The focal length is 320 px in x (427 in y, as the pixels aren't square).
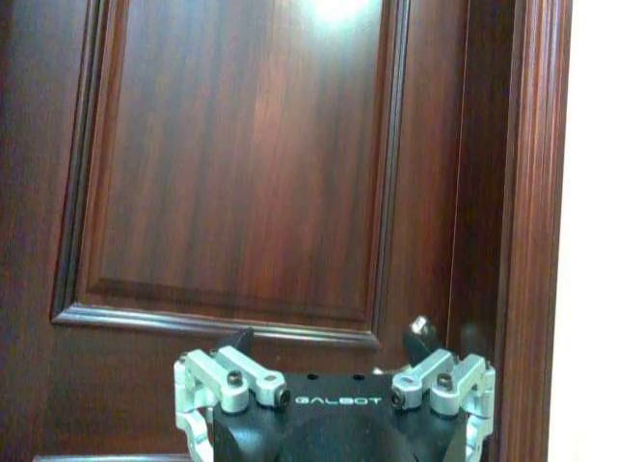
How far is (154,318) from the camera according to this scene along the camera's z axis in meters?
0.411

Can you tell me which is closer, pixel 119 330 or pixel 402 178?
pixel 119 330

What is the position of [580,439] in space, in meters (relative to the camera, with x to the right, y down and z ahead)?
(0.393, 0.226, 0.456)

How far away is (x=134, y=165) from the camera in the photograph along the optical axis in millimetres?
412

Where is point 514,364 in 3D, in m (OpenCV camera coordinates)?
(0.267, 0.129, 0.411)

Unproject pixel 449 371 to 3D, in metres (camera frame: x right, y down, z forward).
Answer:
(0.062, 0.046, 0.140)

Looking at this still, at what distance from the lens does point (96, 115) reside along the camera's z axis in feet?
1.321

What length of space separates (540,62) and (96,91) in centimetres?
60.3

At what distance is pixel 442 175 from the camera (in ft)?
1.712

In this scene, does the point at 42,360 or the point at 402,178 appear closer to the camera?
the point at 42,360

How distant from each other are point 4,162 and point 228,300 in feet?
0.962

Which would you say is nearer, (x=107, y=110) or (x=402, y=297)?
(x=107, y=110)

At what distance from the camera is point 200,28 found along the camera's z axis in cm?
43.8

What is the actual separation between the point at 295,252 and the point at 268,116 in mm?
154

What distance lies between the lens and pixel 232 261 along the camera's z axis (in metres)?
0.438

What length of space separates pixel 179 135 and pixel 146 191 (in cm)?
7.2

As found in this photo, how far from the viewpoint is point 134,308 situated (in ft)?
1.334

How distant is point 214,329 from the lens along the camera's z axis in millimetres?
427

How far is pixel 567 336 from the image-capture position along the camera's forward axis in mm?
453

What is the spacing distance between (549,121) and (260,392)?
49.4cm

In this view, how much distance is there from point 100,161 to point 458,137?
0.541 m
